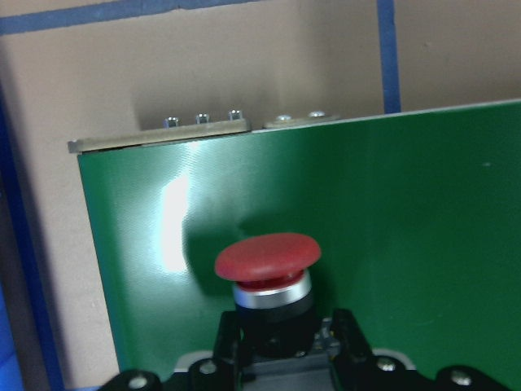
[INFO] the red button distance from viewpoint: 14 cm
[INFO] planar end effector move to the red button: 1 cm left and 4 cm up
